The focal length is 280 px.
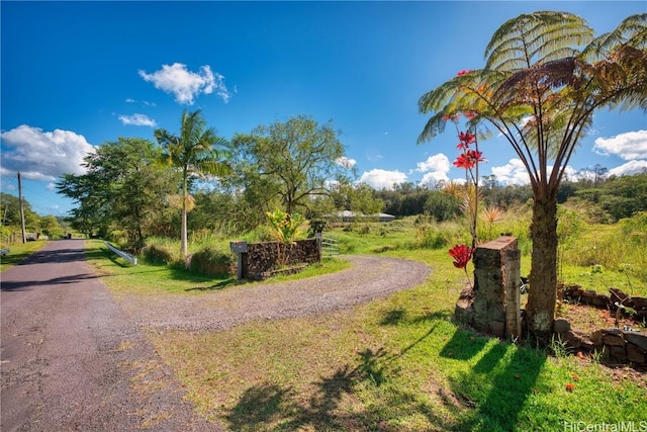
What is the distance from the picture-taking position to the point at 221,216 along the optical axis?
16.0m

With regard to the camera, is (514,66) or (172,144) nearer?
(514,66)

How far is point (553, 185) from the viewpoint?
3764 mm

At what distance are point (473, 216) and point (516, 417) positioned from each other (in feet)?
17.9

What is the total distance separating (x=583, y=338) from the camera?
11.6 feet

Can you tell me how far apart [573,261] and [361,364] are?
8.30 meters

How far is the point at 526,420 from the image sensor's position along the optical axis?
242 centimetres

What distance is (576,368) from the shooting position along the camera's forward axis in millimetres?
3135

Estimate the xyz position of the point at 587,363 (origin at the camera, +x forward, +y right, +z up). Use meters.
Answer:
(3.24, 3.06, -1.71)

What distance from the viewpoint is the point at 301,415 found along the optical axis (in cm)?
257

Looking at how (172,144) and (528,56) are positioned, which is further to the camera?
(172,144)

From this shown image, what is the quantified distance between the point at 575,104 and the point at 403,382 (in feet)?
13.7

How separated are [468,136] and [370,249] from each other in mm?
10763

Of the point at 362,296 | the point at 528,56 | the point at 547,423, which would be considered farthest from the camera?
the point at 362,296

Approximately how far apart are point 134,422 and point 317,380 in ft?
5.69

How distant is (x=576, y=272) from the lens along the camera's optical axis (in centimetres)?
693

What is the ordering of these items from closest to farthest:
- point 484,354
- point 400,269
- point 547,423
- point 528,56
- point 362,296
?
1. point 547,423
2. point 484,354
3. point 528,56
4. point 362,296
5. point 400,269

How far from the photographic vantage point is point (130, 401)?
2797 mm

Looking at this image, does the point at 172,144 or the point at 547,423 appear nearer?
the point at 547,423

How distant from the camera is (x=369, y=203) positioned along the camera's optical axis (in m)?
16.0

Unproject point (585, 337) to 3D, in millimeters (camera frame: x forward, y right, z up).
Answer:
(3539, 3320, -1535)

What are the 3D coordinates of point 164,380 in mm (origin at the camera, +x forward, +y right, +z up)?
(3166, -1803, -1866)

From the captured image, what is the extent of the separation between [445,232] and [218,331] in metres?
12.2
